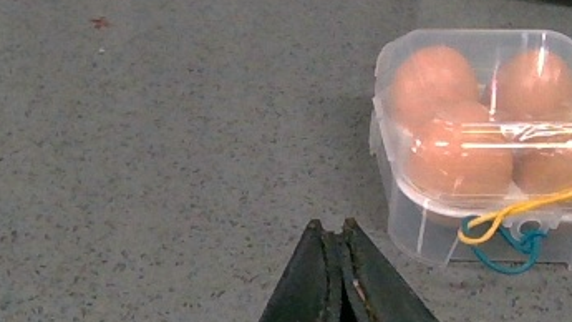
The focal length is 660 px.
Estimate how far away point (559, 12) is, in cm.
50.0
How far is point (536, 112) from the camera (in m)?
0.29
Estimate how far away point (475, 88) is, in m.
0.29
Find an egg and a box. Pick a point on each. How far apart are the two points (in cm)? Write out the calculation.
Egg: at (435, 77), depth: about 29.3 cm
Box: at (493, 123), depth: about 24.7 cm
Gap across the image: about 2.2 cm
Depth gap = 29.3 - 24.7 = 4.6 cm
Total distance = sqrt(gap across the image^2 + depth gap^2) = sqrt(2.2^2 + 4.6^2) = 5.1 cm
